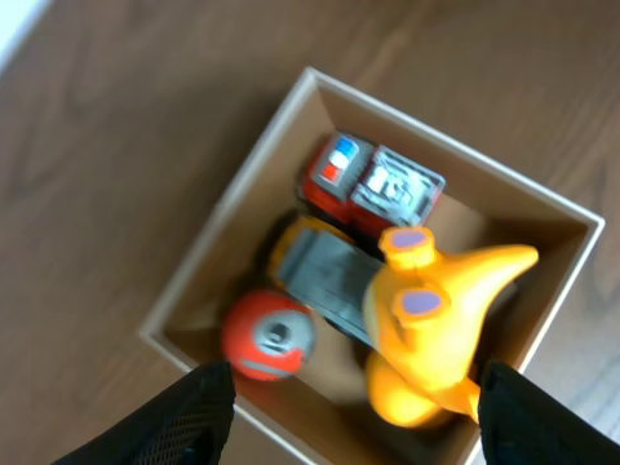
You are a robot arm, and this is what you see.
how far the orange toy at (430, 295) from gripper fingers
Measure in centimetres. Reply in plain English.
The orange toy at (430, 295) sits 10.3 cm from the gripper's fingertips.
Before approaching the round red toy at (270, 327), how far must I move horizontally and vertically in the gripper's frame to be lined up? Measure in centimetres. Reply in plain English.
The in-plane displacement from the gripper axis to the round red toy at (270, 327) amounts to 4.7 cm to the left and 8.9 cm down.
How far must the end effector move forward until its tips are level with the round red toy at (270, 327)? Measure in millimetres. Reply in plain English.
The fingertips would come level with the round red toy at (270, 327) after a forward move of 129 mm.
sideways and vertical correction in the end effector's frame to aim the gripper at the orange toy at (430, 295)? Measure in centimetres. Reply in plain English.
In gripper coordinates, pointing the fingers straight at the orange toy at (430, 295) calls for a shift of 3.8 cm to the right and 3.7 cm down.
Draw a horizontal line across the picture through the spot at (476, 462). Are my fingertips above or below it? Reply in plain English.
In the picture, the fingertips are above the spot at (476, 462).
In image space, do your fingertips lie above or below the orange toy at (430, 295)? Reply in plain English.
In the image, the fingertips are below the orange toy at (430, 295).
